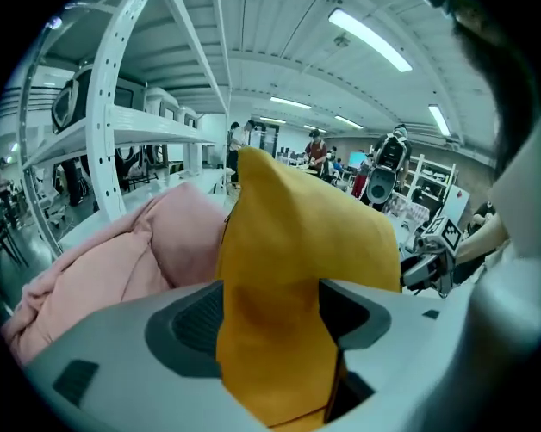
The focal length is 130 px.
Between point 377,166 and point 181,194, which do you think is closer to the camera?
point 181,194

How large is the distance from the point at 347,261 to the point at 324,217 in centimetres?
5.4

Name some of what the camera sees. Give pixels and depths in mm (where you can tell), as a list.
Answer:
- orange fabric (297, 253): 117 mm
- white shelf rack (108, 125)

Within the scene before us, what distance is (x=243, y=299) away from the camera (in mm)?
115

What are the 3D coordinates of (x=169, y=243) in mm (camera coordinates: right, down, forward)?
(-150, 40, 163)

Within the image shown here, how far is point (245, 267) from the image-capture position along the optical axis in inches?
4.69

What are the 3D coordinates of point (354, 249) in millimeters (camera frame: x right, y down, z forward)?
(94, 37, 128)

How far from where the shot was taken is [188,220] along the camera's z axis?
0.599 ft

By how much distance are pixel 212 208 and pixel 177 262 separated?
10.1cm

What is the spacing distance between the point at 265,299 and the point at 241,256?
48 mm

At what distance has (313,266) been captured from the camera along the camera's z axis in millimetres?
115

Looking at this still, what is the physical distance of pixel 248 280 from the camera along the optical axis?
11.7cm

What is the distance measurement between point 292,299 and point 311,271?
1.31 inches

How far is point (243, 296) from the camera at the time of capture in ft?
0.379

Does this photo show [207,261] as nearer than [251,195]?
No

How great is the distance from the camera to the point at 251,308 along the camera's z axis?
114mm

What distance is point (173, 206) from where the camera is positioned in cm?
18.5

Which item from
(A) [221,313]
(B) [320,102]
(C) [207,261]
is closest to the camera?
(A) [221,313]
